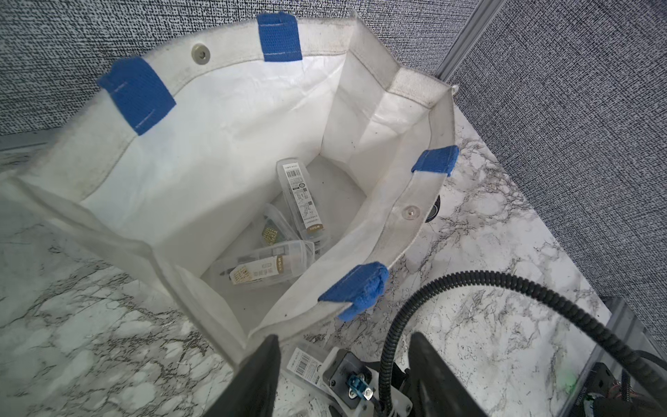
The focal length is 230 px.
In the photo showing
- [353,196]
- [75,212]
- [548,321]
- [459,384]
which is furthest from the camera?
[548,321]

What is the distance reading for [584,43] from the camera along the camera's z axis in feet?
1.60

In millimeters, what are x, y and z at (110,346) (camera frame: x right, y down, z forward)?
(-249, 136, 252)

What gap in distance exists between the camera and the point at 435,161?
223 millimetres

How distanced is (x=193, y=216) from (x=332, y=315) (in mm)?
208

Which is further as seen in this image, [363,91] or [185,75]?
[363,91]

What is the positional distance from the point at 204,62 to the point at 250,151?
11.1cm

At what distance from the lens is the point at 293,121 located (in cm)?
30.7

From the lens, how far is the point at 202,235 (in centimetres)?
28.1

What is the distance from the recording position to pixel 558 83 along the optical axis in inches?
21.24

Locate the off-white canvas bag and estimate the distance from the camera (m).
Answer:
(215, 144), 0.249 m

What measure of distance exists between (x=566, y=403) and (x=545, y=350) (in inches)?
3.12

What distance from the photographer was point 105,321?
0.848 feet

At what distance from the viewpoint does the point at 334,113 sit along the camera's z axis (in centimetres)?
32.9

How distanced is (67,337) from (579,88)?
93.7 cm

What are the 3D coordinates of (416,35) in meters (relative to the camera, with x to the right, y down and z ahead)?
(0.185, -0.404, 0.568)

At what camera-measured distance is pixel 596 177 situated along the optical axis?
53.7cm

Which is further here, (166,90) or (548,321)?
(548,321)
